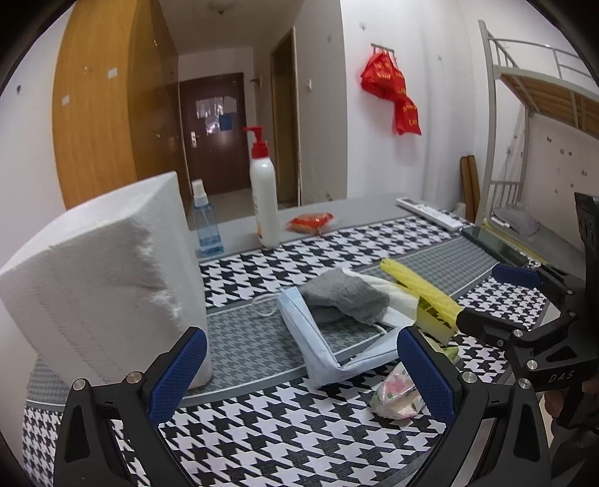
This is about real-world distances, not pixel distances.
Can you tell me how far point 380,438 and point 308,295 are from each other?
5.87 inches

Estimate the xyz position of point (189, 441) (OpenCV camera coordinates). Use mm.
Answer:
(-91, 147, 128)

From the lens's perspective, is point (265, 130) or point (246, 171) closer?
point (265, 130)

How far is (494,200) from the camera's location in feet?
3.742

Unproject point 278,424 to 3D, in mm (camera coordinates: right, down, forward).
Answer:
(-18, 130, 148)

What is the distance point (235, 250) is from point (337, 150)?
1.293 meters

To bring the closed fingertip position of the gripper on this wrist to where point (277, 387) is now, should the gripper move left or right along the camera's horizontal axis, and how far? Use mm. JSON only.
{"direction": "left", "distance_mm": 21}

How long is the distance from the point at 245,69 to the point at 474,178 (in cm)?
354.6

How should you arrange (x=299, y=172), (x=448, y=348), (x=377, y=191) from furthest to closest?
(x=299, y=172), (x=377, y=191), (x=448, y=348)

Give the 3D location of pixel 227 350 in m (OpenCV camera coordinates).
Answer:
(-0.076, 0.091, 0.214)

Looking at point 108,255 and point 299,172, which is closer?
point 108,255

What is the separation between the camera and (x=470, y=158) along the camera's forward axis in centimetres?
166.3

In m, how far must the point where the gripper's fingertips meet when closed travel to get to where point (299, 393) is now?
0.090

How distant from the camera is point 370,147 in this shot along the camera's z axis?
4.366 ft

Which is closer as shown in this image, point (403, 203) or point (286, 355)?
point (286, 355)

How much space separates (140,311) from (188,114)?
12.580 ft

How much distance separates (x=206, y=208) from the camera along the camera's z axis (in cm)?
34.3

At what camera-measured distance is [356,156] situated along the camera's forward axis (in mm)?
1339

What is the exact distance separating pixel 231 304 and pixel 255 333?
0.196 ft

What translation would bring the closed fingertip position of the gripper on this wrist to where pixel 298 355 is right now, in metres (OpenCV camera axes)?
(-0.002, 0.056, 0.077)

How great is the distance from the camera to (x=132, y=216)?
0.307 feet

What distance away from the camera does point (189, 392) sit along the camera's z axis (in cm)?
16.9

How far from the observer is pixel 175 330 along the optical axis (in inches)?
5.28

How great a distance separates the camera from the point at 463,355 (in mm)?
181

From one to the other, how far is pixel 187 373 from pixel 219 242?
1.070 feet

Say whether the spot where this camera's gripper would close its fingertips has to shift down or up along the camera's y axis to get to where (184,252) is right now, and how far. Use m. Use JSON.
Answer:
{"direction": "up", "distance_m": 0.043}

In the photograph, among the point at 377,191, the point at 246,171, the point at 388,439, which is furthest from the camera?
the point at 246,171
